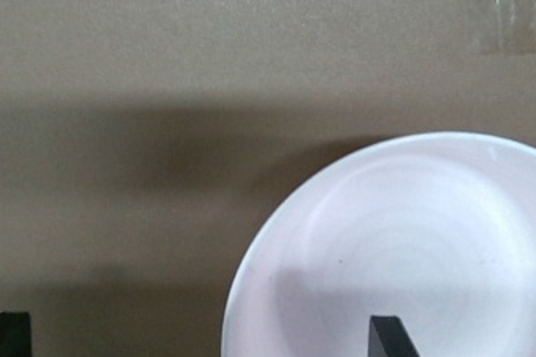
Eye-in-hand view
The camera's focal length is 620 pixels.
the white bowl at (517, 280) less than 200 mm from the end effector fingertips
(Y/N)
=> Y
